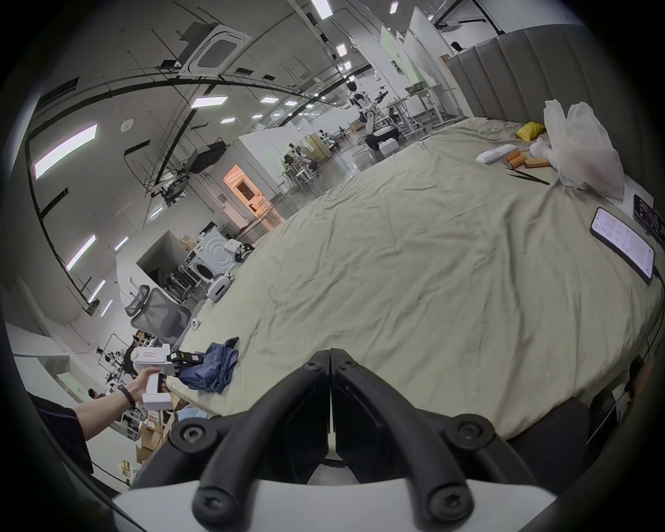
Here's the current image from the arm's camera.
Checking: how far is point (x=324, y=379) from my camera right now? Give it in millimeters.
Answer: 81 mm
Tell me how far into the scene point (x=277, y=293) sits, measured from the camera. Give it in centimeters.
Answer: 58.6 cm
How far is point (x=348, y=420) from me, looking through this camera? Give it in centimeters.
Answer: 7.4 cm
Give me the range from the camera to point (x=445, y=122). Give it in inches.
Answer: 98.2 in
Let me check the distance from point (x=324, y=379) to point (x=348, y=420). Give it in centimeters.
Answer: 2.5 cm
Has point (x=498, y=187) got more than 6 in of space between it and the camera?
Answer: Yes
